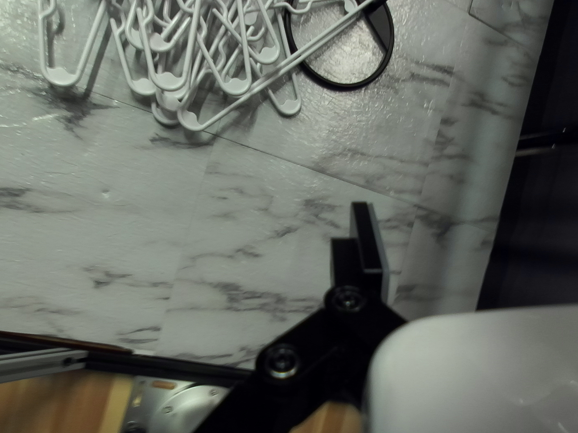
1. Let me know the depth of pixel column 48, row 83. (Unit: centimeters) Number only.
45.4
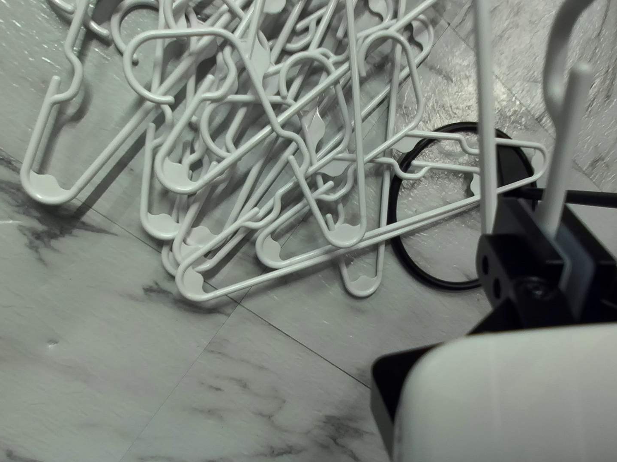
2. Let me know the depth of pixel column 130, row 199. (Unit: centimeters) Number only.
36.7
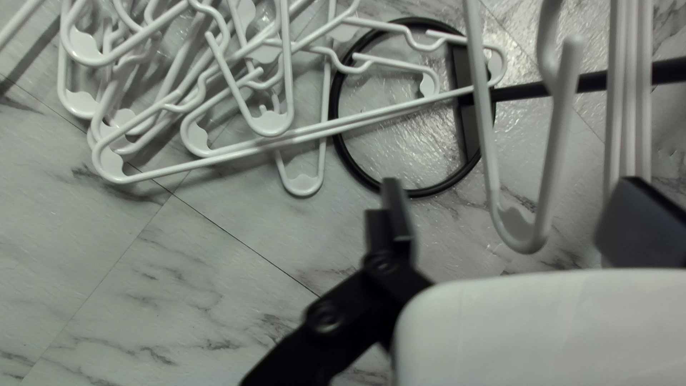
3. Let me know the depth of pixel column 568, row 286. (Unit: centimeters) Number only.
7.4
